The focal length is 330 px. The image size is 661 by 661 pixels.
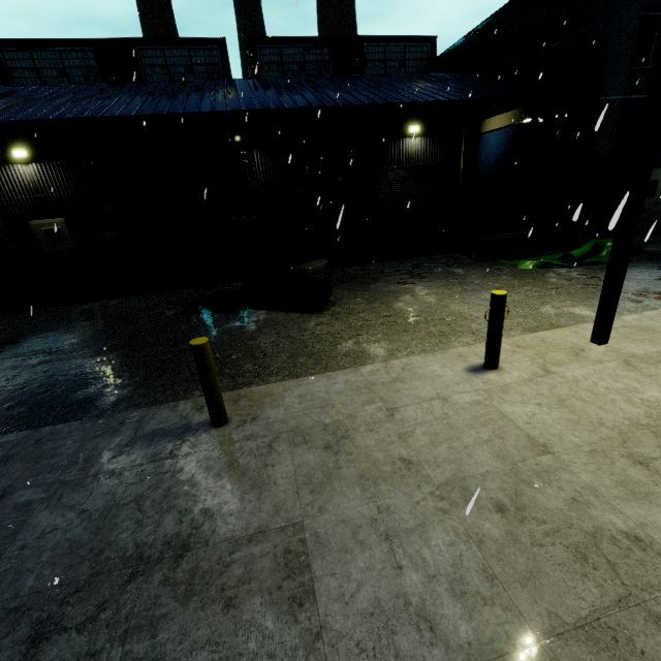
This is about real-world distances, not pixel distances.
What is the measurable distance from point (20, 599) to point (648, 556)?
4.75 m

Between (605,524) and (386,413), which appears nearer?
(605,524)

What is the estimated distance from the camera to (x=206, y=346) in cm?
390

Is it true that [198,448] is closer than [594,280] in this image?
Yes

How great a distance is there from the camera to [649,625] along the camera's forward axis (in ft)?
6.80

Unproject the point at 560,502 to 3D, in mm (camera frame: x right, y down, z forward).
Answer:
(2015, 1508, 2898)

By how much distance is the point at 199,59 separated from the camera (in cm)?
1734

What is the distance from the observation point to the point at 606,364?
16.0ft

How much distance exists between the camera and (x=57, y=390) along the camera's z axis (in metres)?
5.90

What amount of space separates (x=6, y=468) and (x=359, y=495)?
4202mm

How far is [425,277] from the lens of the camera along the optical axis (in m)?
10.9

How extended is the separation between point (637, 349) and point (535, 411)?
8.76 feet

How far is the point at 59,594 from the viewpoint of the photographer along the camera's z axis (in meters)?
2.55

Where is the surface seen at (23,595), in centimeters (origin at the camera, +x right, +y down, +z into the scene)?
(-239, 206, 257)

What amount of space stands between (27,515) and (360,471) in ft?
10.9

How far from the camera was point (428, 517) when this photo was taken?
2.87 m

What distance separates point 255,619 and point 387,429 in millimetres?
2230

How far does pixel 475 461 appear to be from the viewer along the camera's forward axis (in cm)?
341

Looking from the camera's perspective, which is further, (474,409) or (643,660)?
(474,409)

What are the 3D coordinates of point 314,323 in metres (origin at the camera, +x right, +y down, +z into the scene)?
(-0.38, -0.16, 7.87)

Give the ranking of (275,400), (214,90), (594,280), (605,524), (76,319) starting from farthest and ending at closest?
(214,90), (76,319), (594,280), (275,400), (605,524)

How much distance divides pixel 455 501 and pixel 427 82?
59.0 feet

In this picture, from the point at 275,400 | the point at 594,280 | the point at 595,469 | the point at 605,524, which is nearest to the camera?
the point at 605,524
